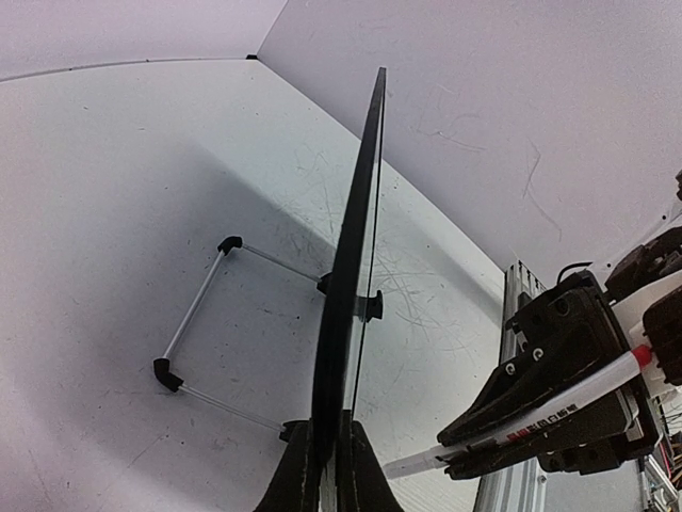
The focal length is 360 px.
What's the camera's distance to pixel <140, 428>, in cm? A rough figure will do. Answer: Around 19cm.
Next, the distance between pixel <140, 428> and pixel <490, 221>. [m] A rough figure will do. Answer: Around 0.66m.
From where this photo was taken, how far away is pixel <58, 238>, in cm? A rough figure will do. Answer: Around 24cm.
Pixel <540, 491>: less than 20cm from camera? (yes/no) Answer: No.
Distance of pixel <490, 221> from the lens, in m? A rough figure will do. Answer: Around 0.66m.
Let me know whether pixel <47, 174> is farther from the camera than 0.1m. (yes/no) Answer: Yes.
